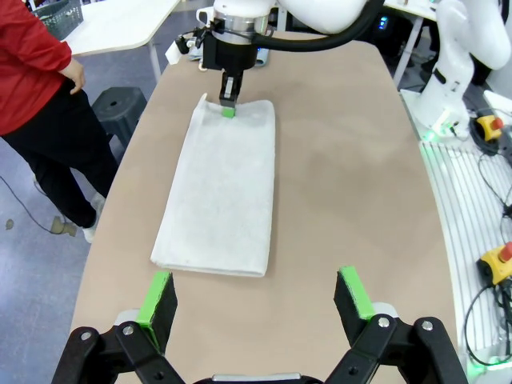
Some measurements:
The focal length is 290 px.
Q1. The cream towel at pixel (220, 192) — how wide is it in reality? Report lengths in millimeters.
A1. 171 mm.

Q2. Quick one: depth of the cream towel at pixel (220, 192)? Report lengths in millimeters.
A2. 476 mm.

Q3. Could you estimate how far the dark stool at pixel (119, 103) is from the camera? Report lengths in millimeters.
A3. 1297 mm.

